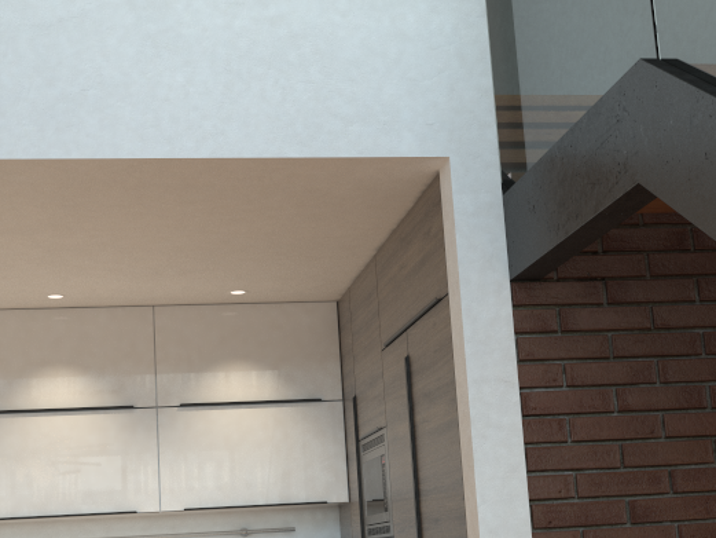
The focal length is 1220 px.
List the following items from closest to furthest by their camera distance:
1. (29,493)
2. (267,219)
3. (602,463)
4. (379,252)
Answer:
1. (602,463)
2. (267,219)
3. (379,252)
4. (29,493)

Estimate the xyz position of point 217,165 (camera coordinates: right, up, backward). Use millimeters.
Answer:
(-427, 313, -3723)

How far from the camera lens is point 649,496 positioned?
3.66m

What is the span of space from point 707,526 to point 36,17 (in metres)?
2.52

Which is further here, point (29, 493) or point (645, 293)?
point (29, 493)

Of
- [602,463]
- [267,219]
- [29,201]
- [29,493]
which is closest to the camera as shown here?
[602,463]

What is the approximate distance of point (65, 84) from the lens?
3620 millimetres

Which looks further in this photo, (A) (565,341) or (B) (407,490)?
(B) (407,490)

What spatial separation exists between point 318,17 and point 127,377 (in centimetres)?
231

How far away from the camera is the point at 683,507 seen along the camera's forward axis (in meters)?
3.66

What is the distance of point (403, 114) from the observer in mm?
3792

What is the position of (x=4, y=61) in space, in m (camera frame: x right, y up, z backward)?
(-1.04, 0.61, -3.60)

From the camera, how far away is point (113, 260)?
15.6ft

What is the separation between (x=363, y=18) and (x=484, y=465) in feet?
4.68

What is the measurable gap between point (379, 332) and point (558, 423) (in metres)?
1.32

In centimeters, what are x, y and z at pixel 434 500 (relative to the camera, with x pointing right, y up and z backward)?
(26, -77, -402)

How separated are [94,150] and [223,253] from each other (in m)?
1.24

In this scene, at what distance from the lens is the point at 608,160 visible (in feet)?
9.76

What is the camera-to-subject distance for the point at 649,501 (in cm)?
364

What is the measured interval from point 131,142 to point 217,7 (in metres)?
0.51

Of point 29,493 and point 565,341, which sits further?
point 29,493

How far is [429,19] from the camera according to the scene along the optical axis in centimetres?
389

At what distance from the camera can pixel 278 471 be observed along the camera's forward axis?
553 cm
